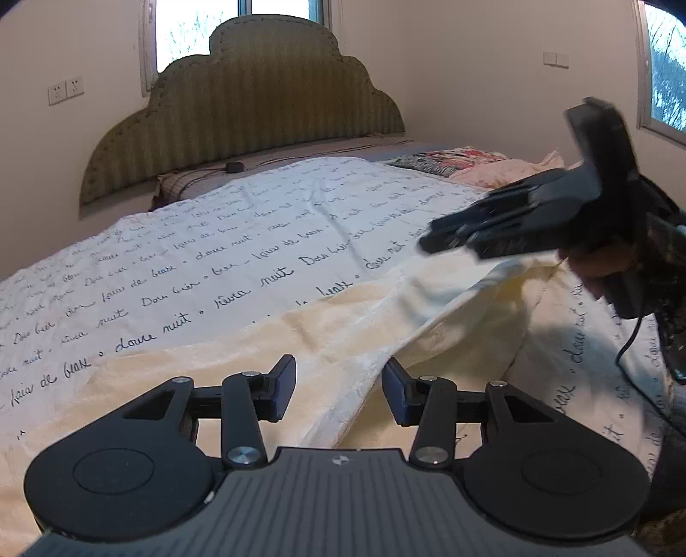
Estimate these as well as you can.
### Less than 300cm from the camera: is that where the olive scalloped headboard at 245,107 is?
Yes

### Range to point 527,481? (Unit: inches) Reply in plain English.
From where the picture was taken, point 527,481 is about 1.9in away.

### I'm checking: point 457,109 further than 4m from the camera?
No

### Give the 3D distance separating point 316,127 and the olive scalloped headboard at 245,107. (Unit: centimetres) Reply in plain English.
Straight-line distance, point 316,127 to the olive scalloped headboard at 245,107: 47.3cm.

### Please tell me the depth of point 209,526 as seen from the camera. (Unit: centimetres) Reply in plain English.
From the lens, point 209,526 is about 4.0cm away.

